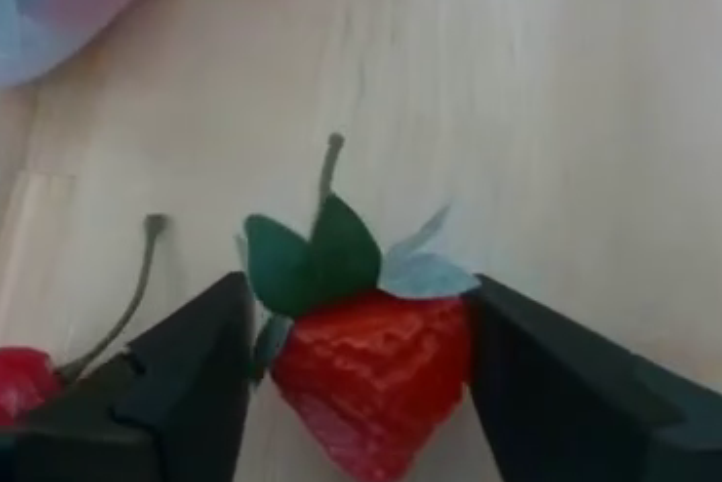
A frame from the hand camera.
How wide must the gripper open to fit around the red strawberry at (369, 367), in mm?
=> I'd say 27 millimeters.
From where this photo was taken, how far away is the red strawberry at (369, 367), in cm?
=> It's about 9.7 centimeters away.
